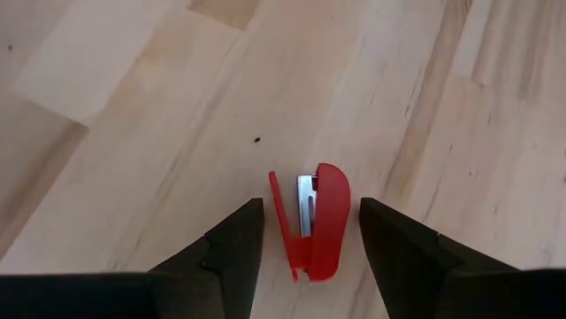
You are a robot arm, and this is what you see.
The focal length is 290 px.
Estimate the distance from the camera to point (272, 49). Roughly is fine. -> The distance from the camera to point (272, 49) is 0.14 m.
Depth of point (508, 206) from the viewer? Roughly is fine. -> The distance from the camera to point (508, 206) is 0.12 m.
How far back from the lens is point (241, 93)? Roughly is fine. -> The photo places point (241, 93) at a depth of 0.13 m.
